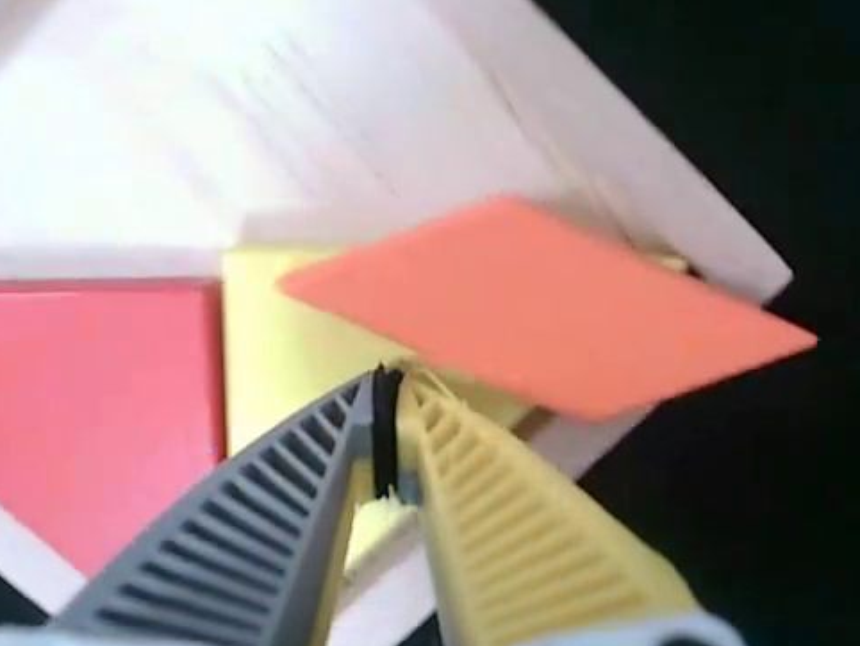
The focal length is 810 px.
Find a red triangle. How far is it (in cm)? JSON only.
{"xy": [38, 411], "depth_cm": 12.7}
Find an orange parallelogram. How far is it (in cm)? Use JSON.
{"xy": [545, 311], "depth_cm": 12.4}
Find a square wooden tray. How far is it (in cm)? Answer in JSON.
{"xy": [589, 124], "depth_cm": 12.0}
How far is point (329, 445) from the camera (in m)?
0.111
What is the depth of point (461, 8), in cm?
11.8
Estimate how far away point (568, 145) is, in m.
0.121
